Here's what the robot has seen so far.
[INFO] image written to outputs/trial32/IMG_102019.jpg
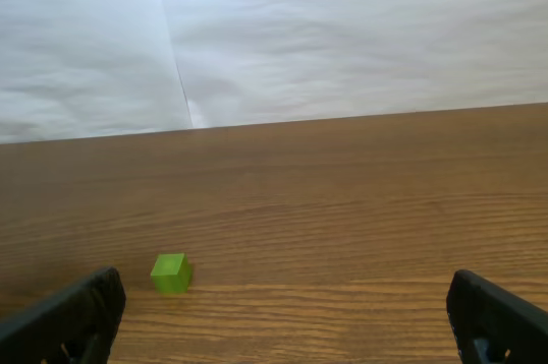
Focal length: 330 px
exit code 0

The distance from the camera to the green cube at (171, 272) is 30.4 centimetres.
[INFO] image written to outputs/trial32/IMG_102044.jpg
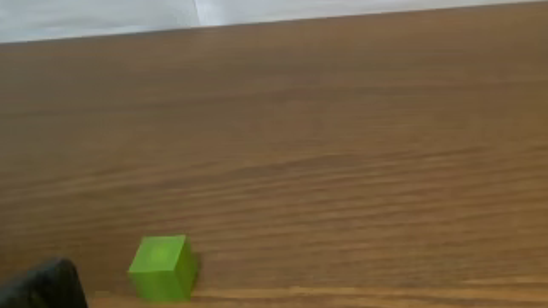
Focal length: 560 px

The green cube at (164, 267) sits 30.4 centimetres from the camera.
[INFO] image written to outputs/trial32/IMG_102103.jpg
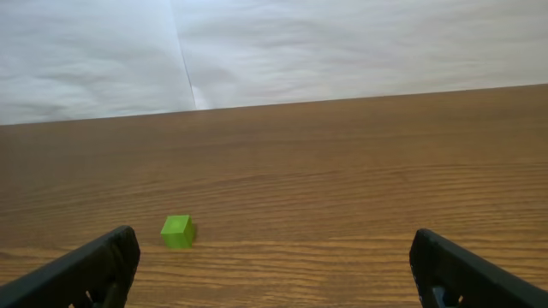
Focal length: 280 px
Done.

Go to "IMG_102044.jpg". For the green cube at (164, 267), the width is 3.6 centimetres.
